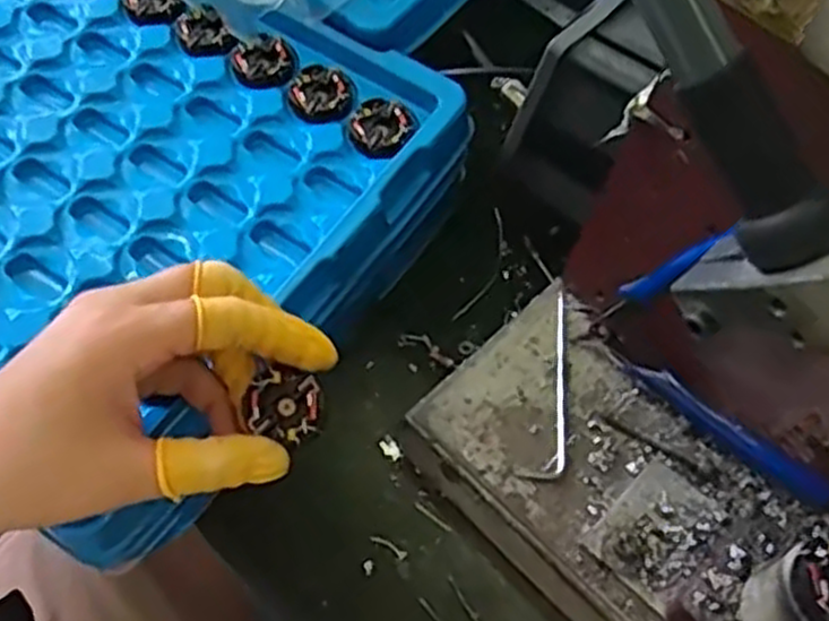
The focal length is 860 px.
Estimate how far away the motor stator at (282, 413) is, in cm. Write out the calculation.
Opposite edges: (287, 366), (287, 452)
Real size ≈ 3.2 cm
Apparent size = 452 − 366 = 86 px
Depth = focal length × real size ÷ apparent size = 860 × 3.2 ÷ 86 = 32.0 cm
